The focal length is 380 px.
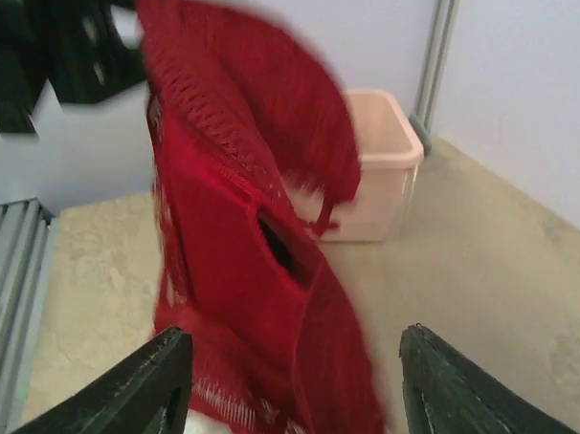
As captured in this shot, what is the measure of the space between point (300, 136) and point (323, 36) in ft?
1.725

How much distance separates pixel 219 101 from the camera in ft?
0.440

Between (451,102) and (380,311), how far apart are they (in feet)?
1.570

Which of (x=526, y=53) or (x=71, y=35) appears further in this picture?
(x=526, y=53)

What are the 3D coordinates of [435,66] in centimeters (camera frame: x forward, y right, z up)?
(70.2, 27.6, 28.5)

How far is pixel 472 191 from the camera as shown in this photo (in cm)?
60.5

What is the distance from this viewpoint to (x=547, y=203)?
56.5 cm

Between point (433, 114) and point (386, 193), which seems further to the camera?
point (433, 114)

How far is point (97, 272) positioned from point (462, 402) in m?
0.502

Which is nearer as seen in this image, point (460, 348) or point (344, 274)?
point (460, 348)

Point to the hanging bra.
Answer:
(245,269)

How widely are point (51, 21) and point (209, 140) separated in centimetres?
9.5

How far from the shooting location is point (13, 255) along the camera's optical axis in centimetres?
51.3

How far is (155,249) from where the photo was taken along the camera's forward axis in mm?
512

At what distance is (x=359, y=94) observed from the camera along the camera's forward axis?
563 mm

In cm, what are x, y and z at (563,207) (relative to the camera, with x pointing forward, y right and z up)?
(54.3, 40.4, 1.3)

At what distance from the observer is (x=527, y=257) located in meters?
0.484

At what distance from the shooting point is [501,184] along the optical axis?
2.036 ft

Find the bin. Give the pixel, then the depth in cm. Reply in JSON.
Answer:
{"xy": [376, 163], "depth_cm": 40.3}
